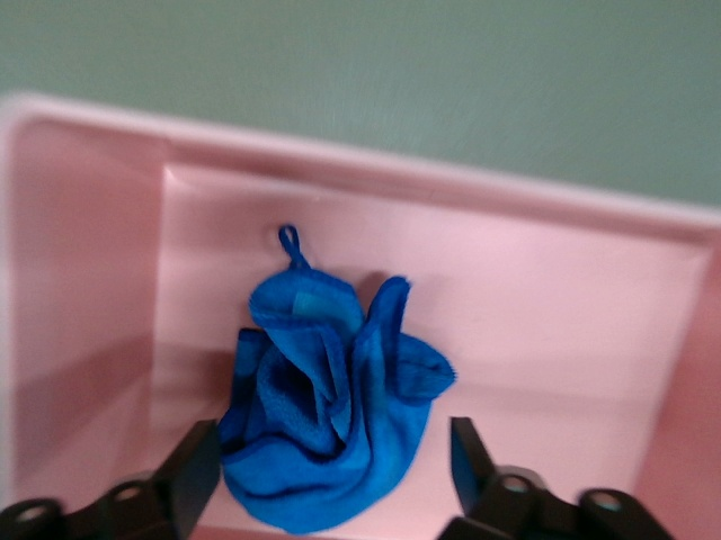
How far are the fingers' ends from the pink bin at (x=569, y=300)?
Distance is 15.7 cm.
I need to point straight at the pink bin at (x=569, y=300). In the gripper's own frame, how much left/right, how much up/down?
Move 12.8 cm right and 3.4 cm up.
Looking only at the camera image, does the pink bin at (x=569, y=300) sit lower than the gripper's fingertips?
No.
